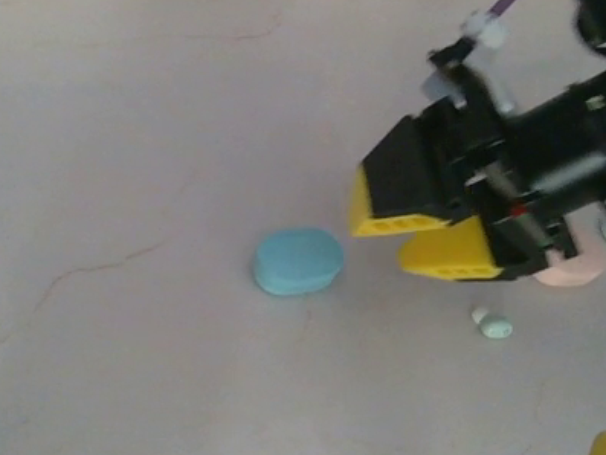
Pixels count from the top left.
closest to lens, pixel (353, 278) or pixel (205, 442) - Pixel (205, 442).
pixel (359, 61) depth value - 22.7 inches.
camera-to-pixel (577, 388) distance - 16.2 inches.
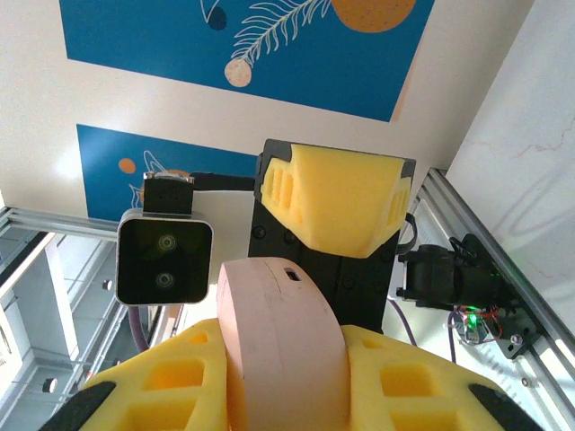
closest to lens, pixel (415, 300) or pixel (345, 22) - Pixel (415, 300).
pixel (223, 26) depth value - 23.8 inches.
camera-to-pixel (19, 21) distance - 23.8 inches.
